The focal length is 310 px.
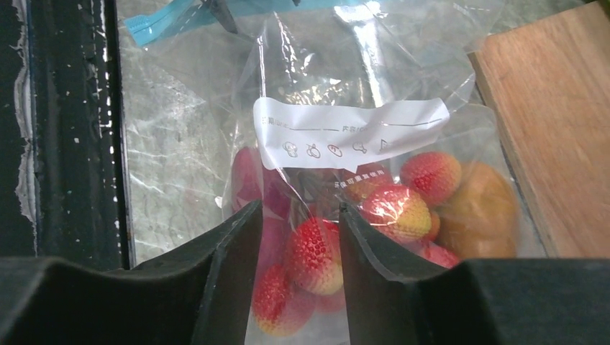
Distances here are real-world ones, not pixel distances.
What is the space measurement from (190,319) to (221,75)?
23.9cm

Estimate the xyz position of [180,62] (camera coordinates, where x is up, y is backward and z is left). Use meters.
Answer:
(0.093, -0.268, 0.113)

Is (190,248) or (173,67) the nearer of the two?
(190,248)

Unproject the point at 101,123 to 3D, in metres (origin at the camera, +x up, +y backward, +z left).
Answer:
(0.039, -0.257, 0.174)

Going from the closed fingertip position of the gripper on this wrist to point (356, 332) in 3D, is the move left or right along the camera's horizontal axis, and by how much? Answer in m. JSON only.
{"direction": "right", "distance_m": 0.019}

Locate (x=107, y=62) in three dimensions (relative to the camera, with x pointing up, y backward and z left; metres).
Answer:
(0.093, -0.264, 0.174)

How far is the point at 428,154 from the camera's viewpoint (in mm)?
198

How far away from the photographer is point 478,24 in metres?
0.28

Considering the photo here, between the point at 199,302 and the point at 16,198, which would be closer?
the point at 199,302

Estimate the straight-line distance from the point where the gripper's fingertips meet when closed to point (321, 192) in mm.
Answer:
20

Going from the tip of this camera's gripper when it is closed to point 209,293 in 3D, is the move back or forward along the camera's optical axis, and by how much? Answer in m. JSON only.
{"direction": "back", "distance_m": 0.074}

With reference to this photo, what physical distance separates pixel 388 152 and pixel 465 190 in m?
0.06

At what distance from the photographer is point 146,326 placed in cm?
5.3

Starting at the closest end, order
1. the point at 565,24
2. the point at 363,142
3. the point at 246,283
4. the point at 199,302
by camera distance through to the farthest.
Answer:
the point at 199,302 < the point at 246,283 < the point at 363,142 < the point at 565,24

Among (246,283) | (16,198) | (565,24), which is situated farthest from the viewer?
(565,24)

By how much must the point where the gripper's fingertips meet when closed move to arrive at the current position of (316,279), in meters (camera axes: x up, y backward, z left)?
(-0.036, -0.009, -0.009)

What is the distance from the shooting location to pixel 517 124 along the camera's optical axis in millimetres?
261

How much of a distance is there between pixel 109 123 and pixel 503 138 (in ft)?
1.09

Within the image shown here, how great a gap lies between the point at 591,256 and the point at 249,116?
0.997ft

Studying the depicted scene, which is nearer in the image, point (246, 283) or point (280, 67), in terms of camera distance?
point (246, 283)

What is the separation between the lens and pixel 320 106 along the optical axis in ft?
0.57

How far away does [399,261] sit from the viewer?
7.8 cm

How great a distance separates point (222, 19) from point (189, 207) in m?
0.14

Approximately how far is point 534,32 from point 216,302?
0.33 m

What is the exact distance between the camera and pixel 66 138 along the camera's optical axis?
254 mm

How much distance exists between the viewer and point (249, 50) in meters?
0.27

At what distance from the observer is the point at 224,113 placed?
0.26 meters
